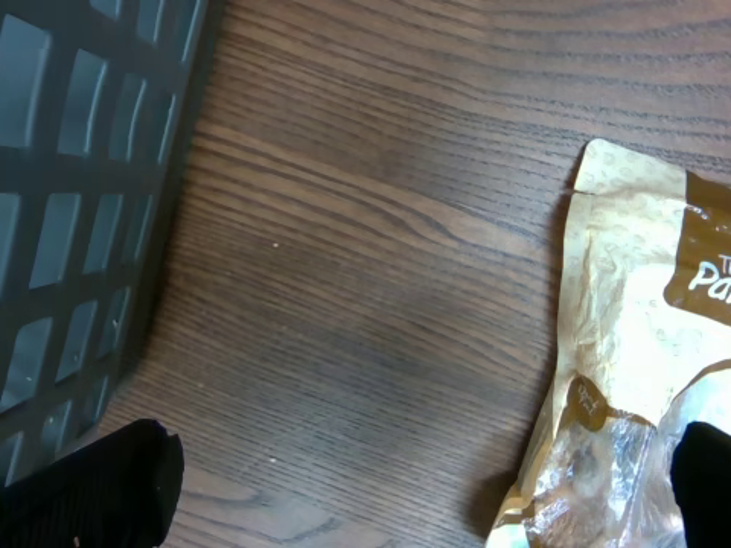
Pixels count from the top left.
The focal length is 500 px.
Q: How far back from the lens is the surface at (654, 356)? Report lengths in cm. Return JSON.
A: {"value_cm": 18.3}
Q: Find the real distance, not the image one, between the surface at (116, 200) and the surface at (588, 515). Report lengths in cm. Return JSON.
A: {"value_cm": 21.1}
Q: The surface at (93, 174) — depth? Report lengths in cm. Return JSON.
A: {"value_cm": 14.7}
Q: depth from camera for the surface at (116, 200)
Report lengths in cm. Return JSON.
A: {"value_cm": 16.4}
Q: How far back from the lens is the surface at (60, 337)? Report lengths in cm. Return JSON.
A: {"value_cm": 15.7}
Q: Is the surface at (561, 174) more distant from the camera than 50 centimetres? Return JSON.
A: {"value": false}
